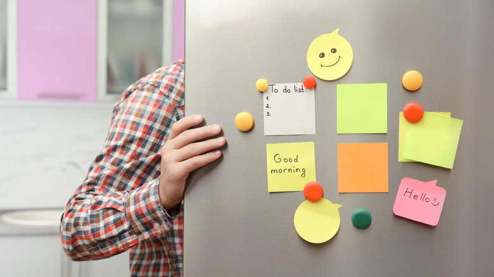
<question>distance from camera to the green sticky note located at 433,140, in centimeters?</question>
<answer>82.4 centimeters.</answer>
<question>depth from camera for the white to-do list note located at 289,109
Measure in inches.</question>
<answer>32.6 inches.</answer>
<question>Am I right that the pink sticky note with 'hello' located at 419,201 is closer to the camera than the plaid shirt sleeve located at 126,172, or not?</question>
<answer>Yes.</answer>
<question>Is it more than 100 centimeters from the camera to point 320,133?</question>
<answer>No.</answer>
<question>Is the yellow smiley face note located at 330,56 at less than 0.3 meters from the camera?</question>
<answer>No.</answer>
